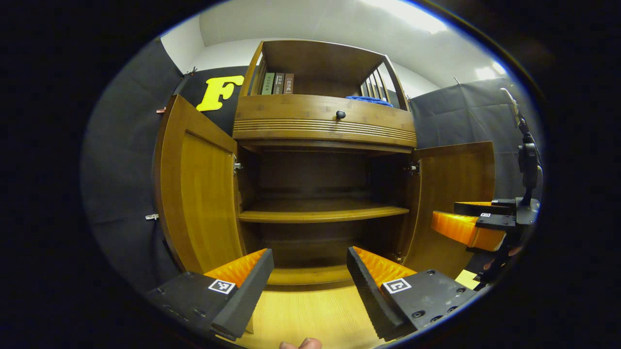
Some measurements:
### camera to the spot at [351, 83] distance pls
0.777 meters

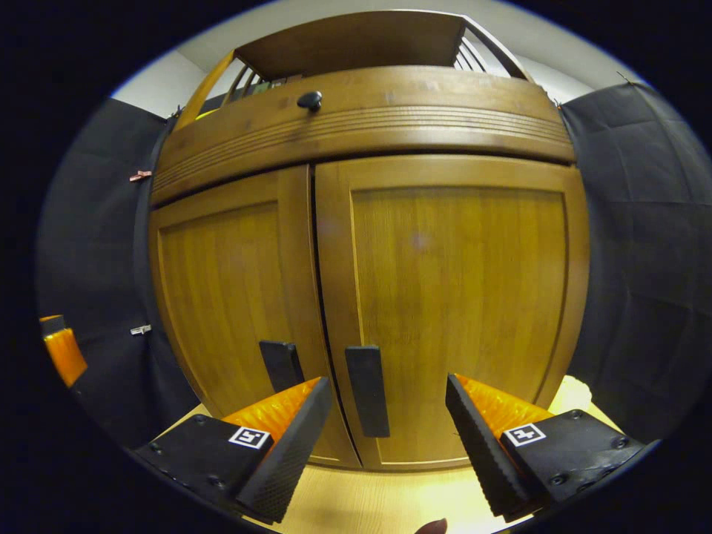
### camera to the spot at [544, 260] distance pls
0.167 meters

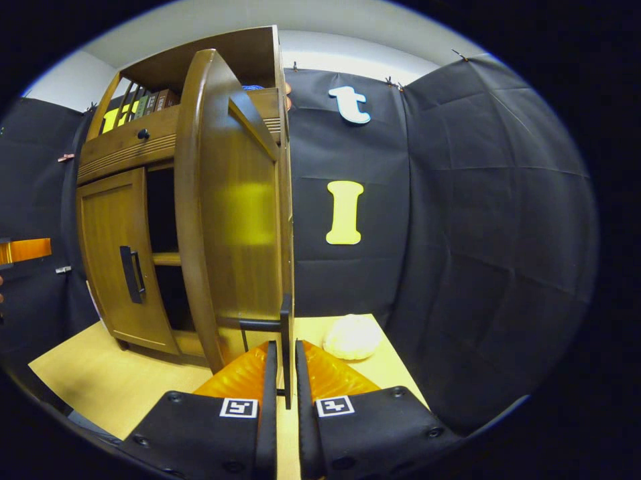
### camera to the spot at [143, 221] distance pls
0.306 meters

